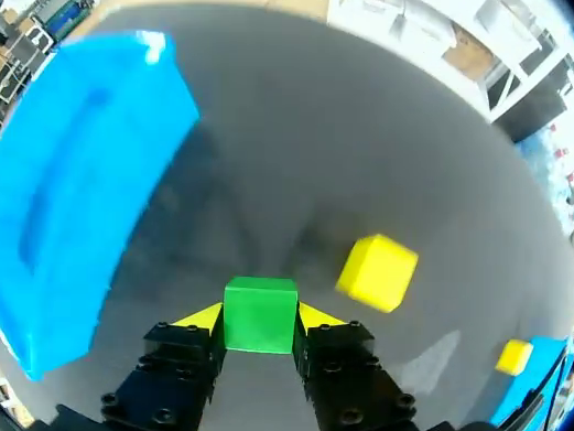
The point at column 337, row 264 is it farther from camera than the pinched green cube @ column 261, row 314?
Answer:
yes
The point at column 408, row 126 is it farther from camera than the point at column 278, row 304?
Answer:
yes
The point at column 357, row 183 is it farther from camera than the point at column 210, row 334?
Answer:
yes
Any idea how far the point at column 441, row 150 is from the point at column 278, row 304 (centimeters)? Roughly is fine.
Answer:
17 cm
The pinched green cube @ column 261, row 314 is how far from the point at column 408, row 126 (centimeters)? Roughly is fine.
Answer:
16 cm
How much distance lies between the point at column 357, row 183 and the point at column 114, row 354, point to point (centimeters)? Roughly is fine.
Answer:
22 cm
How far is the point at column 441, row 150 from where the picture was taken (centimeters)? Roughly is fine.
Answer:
15 cm
